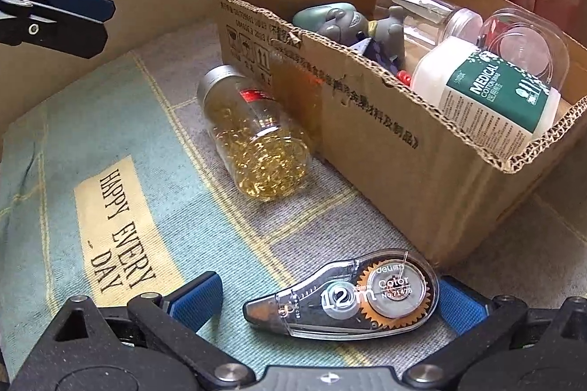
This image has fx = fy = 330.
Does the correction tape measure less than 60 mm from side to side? Yes
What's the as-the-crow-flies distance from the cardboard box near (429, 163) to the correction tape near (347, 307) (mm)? 62
